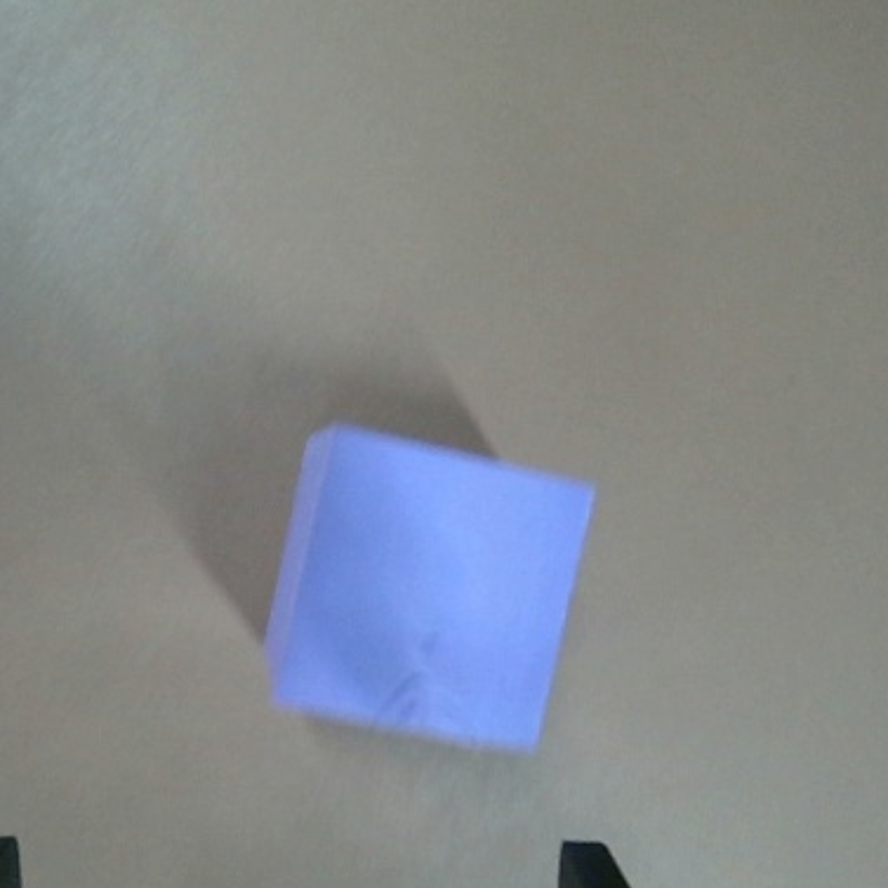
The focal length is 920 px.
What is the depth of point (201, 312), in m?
0.245
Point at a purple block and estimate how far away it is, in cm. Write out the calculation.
Position in the image: (429, 559)
Opposite edges: (393, 729), (454, 453)
Size in pixels = sqrt((454 - 393)^2 + (729 - 453)^2) = 283 px
Physical size ≈ 6.1 cm
Depth = focal length * physical size / size in pixels = 920 * 6.1 / 283 = 19.8 cm
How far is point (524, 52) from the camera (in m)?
0.249
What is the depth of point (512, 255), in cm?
25.3
